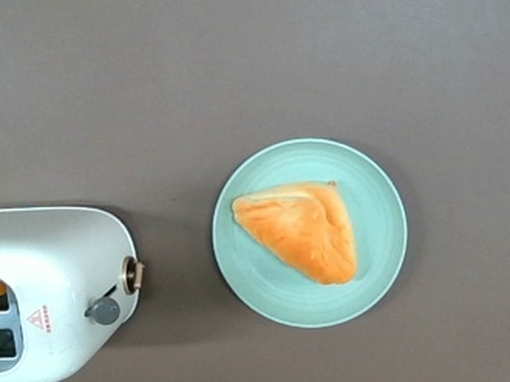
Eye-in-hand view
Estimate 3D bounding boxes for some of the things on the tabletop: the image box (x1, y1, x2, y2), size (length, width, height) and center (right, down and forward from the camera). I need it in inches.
light green plate: [212, 139, 406, 328]; [7.7, 7.7, 0.7]; [2.2, 1.8, 24.6] in

